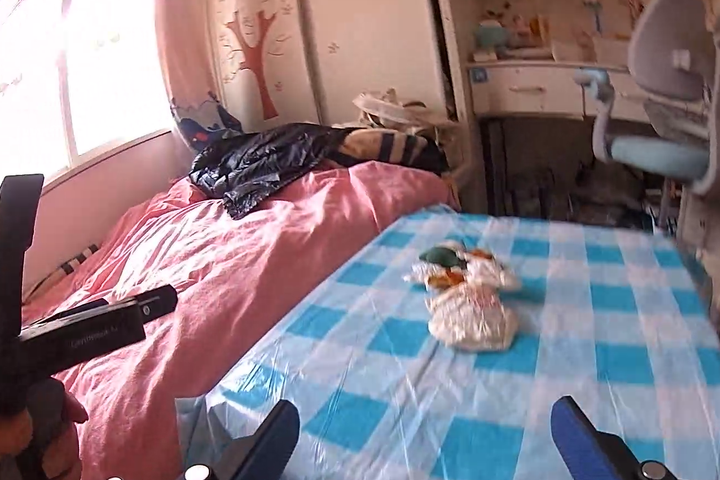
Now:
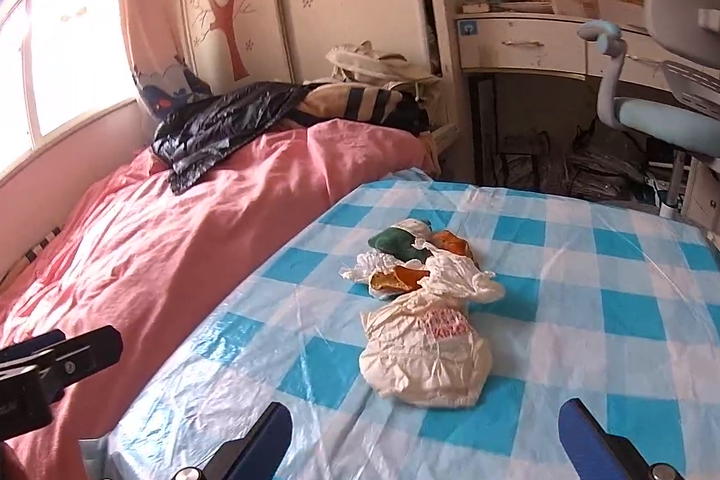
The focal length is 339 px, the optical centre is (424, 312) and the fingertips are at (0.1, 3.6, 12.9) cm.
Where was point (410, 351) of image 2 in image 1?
[465, 316]
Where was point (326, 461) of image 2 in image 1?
[412, 386]
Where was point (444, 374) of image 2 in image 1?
[487, 329]
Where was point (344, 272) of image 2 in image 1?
[404, 277]
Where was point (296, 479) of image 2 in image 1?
[391, 398]
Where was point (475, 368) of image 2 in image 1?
[507, 327]
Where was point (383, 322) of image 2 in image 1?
[443, 301]
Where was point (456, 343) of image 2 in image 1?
[493, 312]
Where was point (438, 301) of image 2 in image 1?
[479, 287]
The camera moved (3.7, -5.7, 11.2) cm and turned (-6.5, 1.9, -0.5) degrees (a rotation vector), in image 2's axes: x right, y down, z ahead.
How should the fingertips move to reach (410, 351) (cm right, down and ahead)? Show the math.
In image 1: (465, 316)
Lens distortion: small
Without the rotation = (465, 316) rotated by (6.5, -1.9, 0.5) degrees = (454, 278)
Shift in y = 278 − 351 = -73 px
Pixels from centre = 278 − 312 = -34 px
Depth = (focal length × move down − pixels from centre × move ahead) ÷ shift = (339 × (-5.7) − (-34) × 11.2) ÷ (-73) = (-1932.3 − (-380.8)) ÷ (-73) = -1551.5 ÷ (-73) = 21.3 cm
Right of the camera = (x − centre x) × depth ÷ focal length = (410 − 424) × 21.3 ÷ 339 = -0.9 cm
Down from the camera = (y − centre y) × depth ÷ focal length = (351 − 312) × 21.3 ÷ 339 = 2.5 cm
Offset = (right, down, depth) − fingertips = (-0.9, 2.5, 21.3) − (0.1, 3.6, 12.9) = (-1.0, -1.1, 8.4) cm
Between the fingers? no
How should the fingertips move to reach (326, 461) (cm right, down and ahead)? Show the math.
In image 1: (412, 386)
Lens distortion: too large to triangulate
Estimated depth ≈ 17.8 cm
Right of the camera ≈ -5.7 cm
Down from the camera ≈ 8.7 cm
Offset = (right, down, depth) − fingertips = (-5.7, 8.7, 17.8) − (0.1, 3.6, 12.9) = (-5.8, 5.1, 4.9) cm
Between the fingers? no
